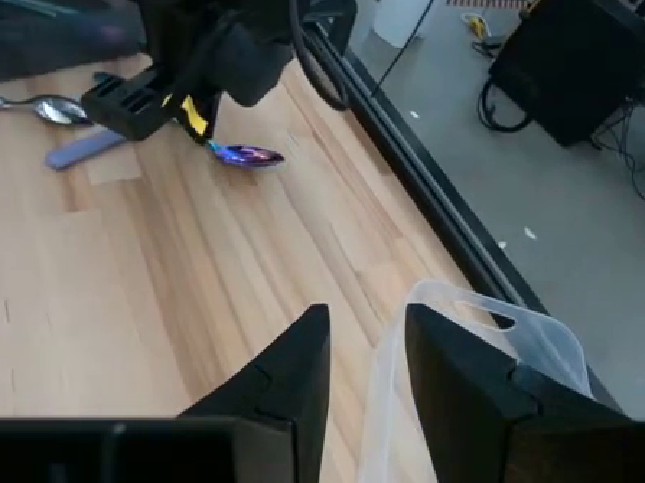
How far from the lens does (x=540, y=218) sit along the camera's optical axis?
1.996 m

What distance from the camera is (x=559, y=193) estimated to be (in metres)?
2.150

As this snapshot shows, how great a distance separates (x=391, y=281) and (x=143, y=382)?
22.5 cm

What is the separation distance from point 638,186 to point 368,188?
2512 millimetres

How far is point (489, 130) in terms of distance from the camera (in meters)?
2.292

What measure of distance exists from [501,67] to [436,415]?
2640 mm

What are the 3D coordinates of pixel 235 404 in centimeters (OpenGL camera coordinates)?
(-1.1, -2.1, -6.1)

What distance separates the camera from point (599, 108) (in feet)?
7.055

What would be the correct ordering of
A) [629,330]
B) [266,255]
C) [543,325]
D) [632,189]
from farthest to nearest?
1. [632,189]
2. [629,330]
3. [266,255]
4. [543,325]

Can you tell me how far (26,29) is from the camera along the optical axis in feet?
1.317

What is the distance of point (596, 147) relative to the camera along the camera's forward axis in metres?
2.518

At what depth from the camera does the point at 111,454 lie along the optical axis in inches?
1.38

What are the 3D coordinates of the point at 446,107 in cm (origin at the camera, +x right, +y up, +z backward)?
(61.6, 66.5, -230.3)

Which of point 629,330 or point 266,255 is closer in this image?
point 266,255

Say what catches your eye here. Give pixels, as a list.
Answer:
- clear plastic container [505,332]

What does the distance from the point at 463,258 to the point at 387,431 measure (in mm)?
192

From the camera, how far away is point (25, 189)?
14.56 inches

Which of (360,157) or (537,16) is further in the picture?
(537,16)
